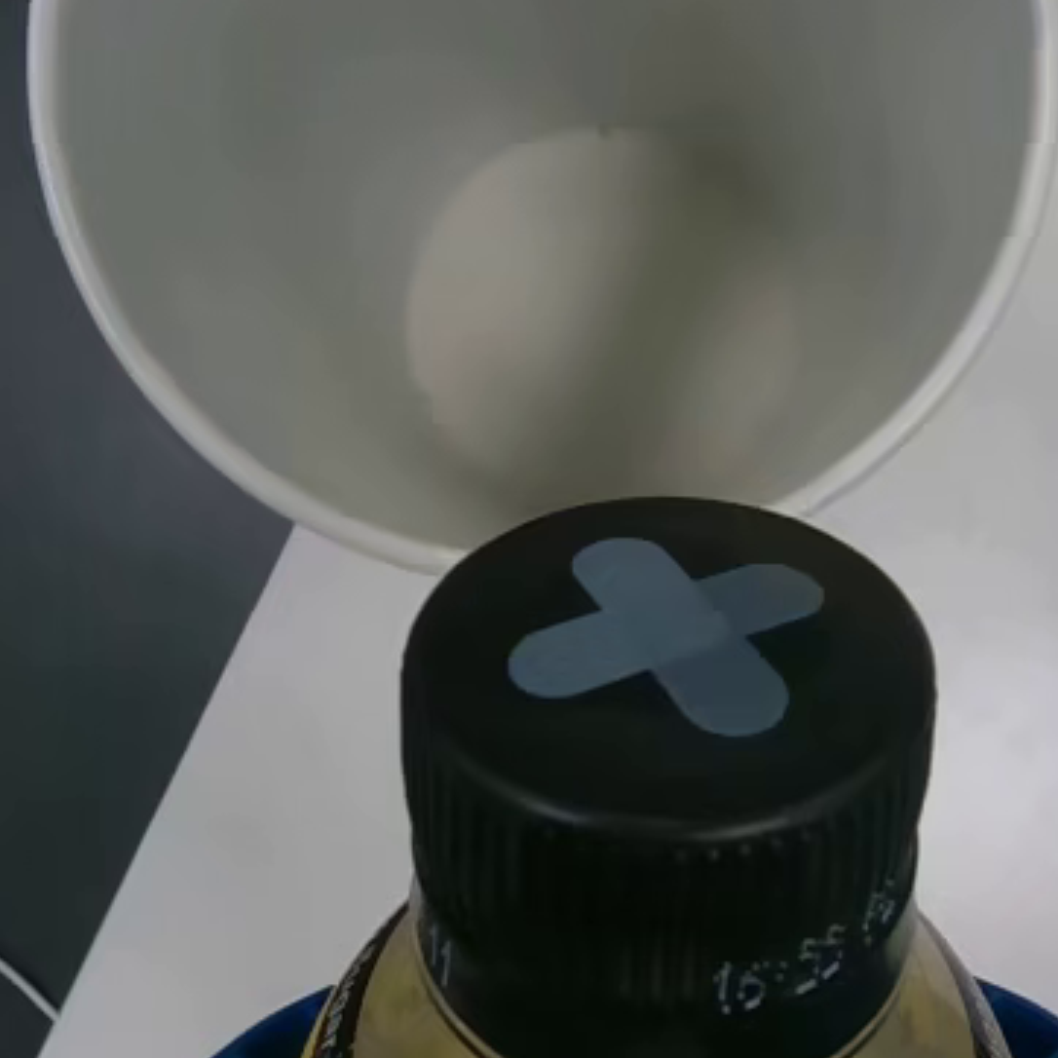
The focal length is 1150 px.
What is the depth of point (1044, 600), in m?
0.46
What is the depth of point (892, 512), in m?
0.46
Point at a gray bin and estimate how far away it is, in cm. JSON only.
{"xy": [547, 118], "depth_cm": 44.1}
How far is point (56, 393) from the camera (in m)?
1.20
